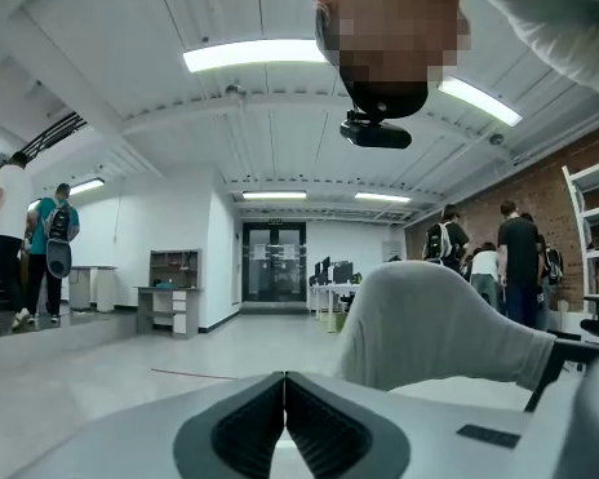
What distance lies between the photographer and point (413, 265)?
16.79 inches

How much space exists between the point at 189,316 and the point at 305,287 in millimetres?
2740

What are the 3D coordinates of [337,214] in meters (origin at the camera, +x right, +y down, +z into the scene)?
(0.936, -0.613, 4.803)

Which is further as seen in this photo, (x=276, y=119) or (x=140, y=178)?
(x=140, y=178)

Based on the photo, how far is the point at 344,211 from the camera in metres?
4.791

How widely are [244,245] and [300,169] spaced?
2.168 meters

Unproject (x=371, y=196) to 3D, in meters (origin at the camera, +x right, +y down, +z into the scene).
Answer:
(1.434, -0.877, 3.853)

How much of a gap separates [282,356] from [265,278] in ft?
8.787

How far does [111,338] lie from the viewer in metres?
1.592

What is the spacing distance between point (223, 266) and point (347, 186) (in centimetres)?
306.7

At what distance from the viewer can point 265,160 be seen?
334.4 centimetres

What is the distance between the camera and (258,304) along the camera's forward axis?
4233 mm

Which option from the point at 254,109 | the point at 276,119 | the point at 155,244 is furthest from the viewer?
the point at 155,244

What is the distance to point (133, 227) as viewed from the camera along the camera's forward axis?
2785 millimetres

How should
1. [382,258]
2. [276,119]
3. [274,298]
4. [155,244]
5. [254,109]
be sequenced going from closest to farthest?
[254,109] → [276,119] → [155,244] → [274,298] → [382,258]

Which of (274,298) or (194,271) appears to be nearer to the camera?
(194,271)

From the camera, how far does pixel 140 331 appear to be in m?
2.118

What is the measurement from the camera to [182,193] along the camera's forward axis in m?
3.043

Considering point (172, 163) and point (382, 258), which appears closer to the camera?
point (172, 163)

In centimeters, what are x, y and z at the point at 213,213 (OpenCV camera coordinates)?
(-147.2, -48.3, 318.5)

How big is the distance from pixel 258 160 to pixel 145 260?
2601 mm

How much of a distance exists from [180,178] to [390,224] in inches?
197.36

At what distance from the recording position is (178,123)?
2227mm
